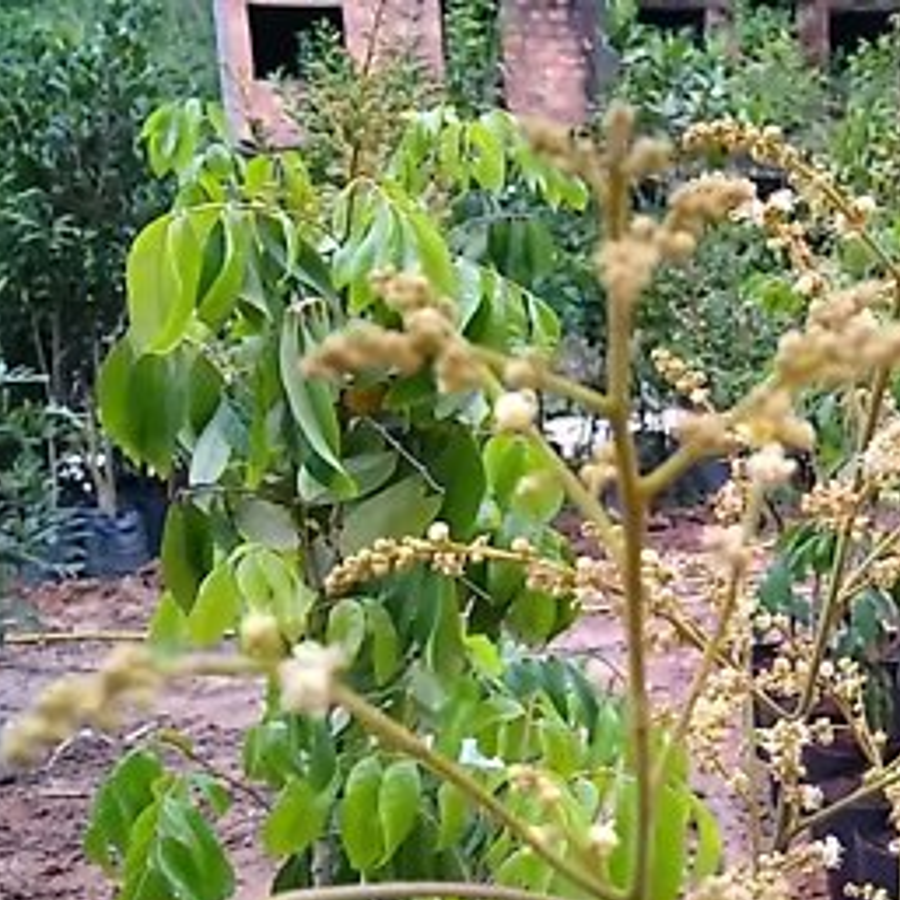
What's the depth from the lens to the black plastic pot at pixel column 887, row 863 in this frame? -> 3.182 m
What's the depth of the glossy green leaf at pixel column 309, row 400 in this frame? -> 1.953 m
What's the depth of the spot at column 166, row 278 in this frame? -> 1.930 m
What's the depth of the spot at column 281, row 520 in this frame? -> 2.064 m
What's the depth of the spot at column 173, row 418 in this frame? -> 1.996 m
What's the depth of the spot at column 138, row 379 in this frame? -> 1.991 m
